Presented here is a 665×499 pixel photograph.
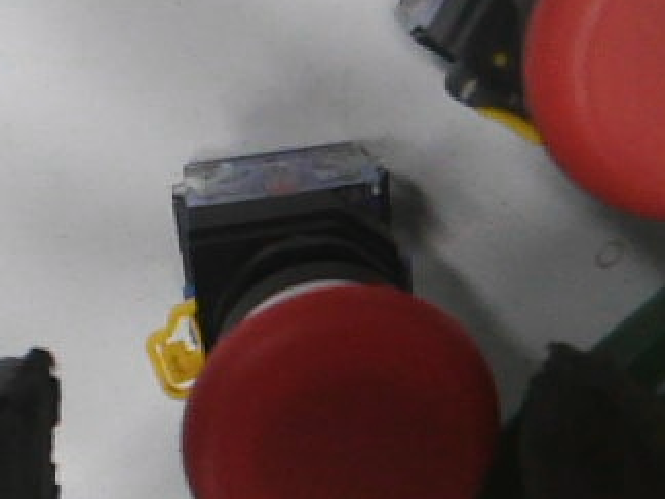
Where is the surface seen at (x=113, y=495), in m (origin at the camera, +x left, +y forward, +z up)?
(0.045, 0.208, -0.050)

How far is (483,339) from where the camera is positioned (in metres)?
0.206

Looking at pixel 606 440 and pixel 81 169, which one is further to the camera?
pixel 81 169

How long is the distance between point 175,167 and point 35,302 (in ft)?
0.124

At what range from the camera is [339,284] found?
0.118 m

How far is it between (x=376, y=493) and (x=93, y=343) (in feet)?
0.296

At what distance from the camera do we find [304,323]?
0.378 ft

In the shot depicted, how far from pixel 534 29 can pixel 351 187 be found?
60mm

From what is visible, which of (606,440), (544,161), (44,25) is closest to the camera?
(606,440)

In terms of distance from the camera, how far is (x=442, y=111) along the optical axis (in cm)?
18.7

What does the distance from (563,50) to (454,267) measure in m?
0.095

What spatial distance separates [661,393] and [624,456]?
0.037m

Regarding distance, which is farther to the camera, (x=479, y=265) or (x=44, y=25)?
(x=479, y=265)

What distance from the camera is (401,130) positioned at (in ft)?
0.614

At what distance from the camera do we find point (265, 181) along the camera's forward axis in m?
0.168

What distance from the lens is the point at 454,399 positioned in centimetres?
12.0

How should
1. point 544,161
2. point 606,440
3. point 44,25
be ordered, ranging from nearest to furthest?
point 606,440, point 44,25, point 544,161

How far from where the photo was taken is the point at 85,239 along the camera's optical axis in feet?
0.615

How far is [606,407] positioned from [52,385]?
66mm

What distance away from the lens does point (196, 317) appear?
0.512 ft

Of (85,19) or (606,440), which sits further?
(85,19)

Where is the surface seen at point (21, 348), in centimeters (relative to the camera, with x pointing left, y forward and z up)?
(6.0, 19.4, -1.9)

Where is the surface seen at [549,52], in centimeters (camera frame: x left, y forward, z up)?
(-2.3, 10.8, 2.1)
